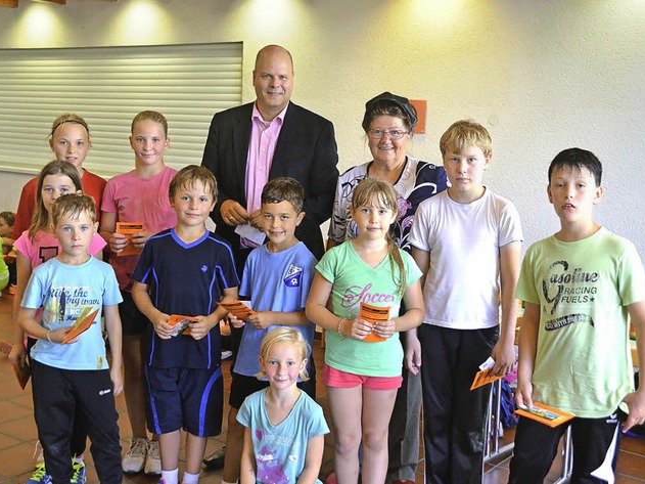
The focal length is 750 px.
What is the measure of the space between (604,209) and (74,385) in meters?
3.79

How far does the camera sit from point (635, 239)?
16.9 feet

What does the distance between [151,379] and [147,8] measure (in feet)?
18.6

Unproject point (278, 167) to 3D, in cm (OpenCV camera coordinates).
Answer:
(-20, -35, 348)

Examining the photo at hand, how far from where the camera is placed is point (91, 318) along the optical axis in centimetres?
289

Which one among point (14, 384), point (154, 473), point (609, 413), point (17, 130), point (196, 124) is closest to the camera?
point (609, 413)

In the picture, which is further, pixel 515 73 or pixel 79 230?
pixel 515 73

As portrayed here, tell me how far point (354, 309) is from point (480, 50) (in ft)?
11.3

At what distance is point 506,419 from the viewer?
172 inches

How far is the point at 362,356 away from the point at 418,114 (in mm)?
3535

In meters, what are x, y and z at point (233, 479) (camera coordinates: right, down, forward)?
(-0.38, 1.02, 3.24)

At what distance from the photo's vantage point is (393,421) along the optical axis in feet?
11.2

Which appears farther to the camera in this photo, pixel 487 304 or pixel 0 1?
pixel 0 1

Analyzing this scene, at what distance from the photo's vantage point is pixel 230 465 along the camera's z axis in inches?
127

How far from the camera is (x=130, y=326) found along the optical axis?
137 inches

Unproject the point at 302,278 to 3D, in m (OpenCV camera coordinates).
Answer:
(-0.08, 0.15, 3.10)

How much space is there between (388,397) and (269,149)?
131 centimetres

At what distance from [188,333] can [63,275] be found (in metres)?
0.55

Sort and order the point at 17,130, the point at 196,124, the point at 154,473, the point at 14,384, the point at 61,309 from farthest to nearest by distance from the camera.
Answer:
the point at 17,130 → the point at 196,124 → the point at 14,384 → the point at 154,473 → the point at 61,309

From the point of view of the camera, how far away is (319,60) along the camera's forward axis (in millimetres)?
6629

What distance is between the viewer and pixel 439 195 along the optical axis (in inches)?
117

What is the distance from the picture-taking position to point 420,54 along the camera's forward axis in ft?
19.7

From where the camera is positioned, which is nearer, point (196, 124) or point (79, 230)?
point (79, 230)
